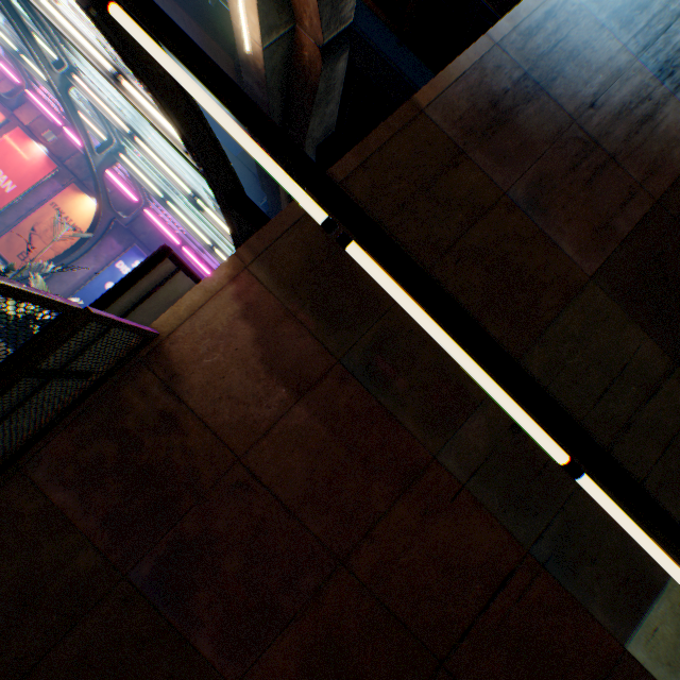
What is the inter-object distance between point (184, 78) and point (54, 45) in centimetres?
1009

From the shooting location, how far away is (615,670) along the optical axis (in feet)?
12.4

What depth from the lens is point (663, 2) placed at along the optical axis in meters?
4.98

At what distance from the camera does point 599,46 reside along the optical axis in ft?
15.6

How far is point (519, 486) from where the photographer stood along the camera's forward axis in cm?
390

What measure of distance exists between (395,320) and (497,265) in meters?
1.49

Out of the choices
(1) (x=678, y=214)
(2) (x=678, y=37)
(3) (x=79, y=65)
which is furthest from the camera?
(3) (x=79, y=65)

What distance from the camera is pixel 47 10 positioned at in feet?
18.0

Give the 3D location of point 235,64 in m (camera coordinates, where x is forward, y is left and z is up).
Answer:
(14.83, 4.56, 12.02)

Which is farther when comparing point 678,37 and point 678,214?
point 678,37

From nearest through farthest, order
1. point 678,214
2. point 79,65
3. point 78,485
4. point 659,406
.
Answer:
point 78,485
point 659,406
point 678,214
point 79,65

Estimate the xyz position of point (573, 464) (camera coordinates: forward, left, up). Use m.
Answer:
(2.28, -1.56, -0.84)

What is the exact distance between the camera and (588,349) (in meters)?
4.19

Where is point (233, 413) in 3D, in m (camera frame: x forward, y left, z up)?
(3.65, 1.15, -0.79)

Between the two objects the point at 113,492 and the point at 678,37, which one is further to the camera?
the point at 678,37

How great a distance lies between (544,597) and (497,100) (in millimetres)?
6059

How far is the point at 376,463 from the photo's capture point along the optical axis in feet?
12.3

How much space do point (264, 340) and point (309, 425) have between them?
3.49 ft

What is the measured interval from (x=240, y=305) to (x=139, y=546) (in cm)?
264

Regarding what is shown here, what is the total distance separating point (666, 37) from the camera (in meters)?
4.91

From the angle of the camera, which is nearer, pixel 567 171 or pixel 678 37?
pixel 567 171

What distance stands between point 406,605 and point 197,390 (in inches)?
126

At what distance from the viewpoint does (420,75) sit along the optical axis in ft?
43.6
